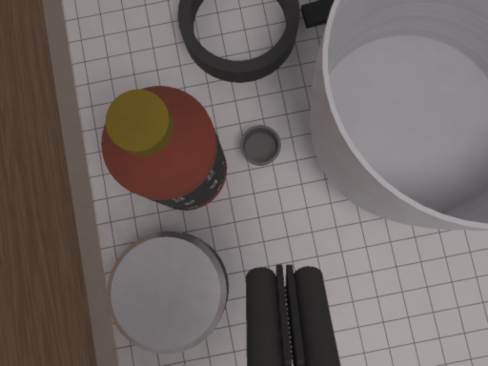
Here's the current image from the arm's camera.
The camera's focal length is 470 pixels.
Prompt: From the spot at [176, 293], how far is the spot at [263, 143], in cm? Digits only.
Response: 13.2

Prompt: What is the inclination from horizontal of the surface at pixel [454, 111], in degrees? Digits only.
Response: 0

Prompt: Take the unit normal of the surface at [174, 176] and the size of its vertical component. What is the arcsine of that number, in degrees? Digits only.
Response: 32

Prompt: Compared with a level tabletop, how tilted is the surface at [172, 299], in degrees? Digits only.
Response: 0

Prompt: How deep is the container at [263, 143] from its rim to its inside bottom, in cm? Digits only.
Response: 1.2

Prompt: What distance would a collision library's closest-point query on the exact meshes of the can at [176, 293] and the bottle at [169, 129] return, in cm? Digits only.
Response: 1.7

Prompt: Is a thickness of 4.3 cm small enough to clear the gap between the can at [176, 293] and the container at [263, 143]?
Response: yep

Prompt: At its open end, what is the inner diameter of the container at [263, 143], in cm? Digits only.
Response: 2.7

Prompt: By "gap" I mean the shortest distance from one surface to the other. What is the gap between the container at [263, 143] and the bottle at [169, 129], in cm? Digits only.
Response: 1.3

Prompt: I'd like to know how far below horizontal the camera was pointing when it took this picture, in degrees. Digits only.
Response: 83

